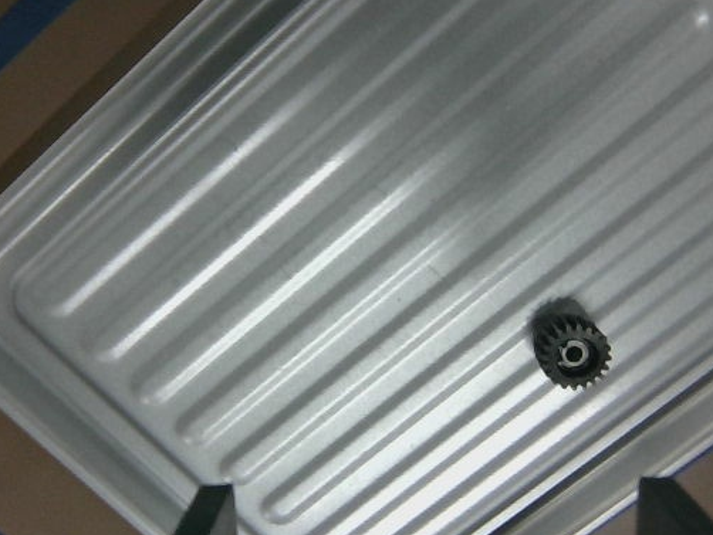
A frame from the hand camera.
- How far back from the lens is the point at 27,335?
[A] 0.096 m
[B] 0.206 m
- [B]
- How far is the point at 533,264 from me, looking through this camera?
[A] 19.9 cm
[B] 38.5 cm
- [A]
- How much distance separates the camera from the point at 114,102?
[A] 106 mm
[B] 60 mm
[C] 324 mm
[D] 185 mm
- [D]
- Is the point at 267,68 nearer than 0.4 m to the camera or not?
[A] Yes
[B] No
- [A]
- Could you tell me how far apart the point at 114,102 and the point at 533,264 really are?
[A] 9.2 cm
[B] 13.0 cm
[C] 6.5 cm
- [B]
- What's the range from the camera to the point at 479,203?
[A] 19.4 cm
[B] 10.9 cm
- [A]
